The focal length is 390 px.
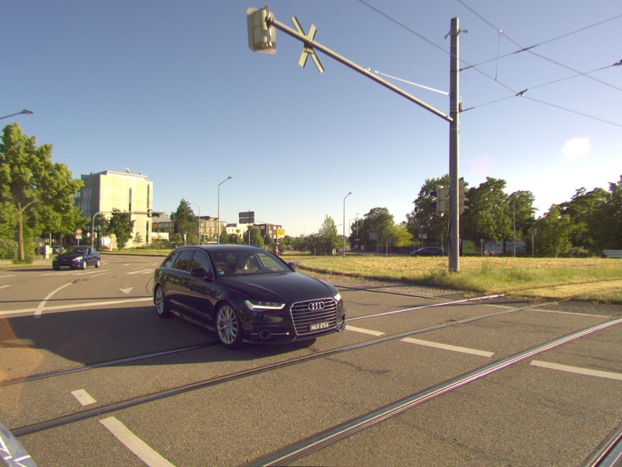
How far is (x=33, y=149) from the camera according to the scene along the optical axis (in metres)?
29.5

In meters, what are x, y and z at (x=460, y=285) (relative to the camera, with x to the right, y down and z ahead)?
(4.61, 1.55, 12.11)

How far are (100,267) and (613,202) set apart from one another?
68.8 m

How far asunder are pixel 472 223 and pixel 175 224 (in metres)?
59.3

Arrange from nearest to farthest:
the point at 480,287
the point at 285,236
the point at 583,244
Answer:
the point at 480,287 < the point at 285,236 < the point at 583,244

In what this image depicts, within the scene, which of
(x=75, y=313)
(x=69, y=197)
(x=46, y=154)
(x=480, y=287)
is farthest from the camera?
(x=69, y=197)

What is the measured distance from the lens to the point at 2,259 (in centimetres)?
3943

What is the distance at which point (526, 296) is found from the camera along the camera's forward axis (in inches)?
444

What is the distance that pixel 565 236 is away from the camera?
6122 cm

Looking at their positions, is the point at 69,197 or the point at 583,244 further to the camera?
the point at 583,244

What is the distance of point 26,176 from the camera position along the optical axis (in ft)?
91.2

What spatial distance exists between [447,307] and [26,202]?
30.5m

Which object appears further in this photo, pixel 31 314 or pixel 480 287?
pixel 480 287

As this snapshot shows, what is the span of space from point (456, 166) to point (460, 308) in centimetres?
527

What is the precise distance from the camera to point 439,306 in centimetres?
984

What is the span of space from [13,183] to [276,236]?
40.7 meters

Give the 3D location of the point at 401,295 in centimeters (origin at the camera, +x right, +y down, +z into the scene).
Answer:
(267, 178, 1153)

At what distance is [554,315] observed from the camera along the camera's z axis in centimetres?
838

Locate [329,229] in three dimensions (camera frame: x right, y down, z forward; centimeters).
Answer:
(341, -70, 7318)

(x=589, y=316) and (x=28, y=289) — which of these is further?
(x=28, y=289)

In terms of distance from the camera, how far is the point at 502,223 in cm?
8068

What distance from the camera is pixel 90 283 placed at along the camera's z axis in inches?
705

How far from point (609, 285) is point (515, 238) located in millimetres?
73285
